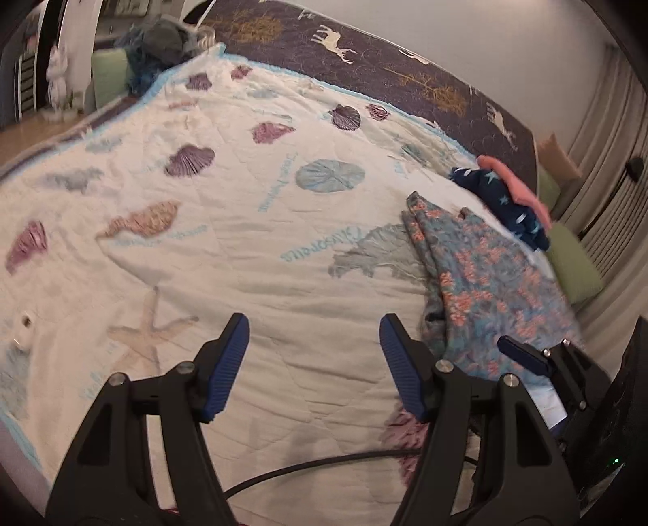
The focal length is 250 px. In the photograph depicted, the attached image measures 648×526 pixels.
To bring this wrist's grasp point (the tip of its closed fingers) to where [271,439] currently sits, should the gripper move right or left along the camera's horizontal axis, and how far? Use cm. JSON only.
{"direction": "left", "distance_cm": 2.6}

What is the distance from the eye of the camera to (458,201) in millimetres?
440

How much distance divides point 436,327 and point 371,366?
2.51 inches

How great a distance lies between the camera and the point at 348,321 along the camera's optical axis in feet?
0.610

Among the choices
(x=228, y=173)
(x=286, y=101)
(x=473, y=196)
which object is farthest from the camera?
(x=286, y=101)

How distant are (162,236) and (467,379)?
0.316 m

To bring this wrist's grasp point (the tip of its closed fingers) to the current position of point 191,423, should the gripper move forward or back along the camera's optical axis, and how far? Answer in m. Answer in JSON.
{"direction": "back", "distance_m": 0.081}

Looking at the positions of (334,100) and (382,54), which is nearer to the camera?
(334,100)

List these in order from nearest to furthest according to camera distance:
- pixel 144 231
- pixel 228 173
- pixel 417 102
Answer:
pixel 144 231 → pixel 228 173 → pixel 417 102

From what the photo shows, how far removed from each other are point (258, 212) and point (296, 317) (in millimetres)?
160

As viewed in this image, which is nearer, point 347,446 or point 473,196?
point 347,446

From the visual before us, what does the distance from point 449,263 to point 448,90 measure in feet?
3.874

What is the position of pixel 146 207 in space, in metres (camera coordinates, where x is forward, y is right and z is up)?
(0.296, -0.243, 0.070)

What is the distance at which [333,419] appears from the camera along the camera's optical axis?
13.1cm

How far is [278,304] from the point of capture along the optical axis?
0.195m

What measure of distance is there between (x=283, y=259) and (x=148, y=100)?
86.3 centimetres

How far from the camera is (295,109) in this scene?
0.667 meters

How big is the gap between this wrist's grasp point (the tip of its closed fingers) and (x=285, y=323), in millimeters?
59

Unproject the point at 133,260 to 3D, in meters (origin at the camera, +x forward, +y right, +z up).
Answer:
(0.234, -0.210, -0.005)

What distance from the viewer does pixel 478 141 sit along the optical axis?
0.883 metres

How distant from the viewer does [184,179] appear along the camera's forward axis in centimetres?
35.6

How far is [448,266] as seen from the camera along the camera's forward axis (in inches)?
8.69

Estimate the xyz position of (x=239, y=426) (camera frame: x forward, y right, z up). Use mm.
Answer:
(124, -47, -107)

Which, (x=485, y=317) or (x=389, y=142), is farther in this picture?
(x=389, y=142)

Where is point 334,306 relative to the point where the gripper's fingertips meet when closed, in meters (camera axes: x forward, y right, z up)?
(0.065, 0.016, -0.005)

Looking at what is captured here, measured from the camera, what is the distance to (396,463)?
0.360 feet

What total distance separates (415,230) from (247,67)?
94.4 centimetres
